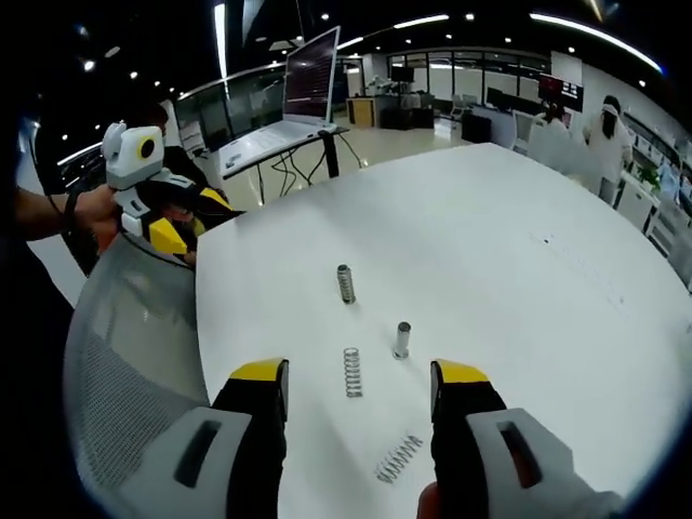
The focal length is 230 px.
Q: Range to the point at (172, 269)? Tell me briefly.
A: Somewhere near 12 inches.
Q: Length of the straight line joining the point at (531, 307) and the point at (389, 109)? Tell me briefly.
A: Around 203 inches, point to point.
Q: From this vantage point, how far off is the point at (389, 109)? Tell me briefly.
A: Around 161 inches.
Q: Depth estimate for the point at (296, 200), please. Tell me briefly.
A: Approximately 20 inches.
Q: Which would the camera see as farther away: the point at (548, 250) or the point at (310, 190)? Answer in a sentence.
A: The point at (310, 190) is further.
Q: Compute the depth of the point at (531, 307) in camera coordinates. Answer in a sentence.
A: It's roughly 9 inches from the lens.
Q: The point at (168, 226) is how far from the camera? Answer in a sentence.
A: That's 6 inches.
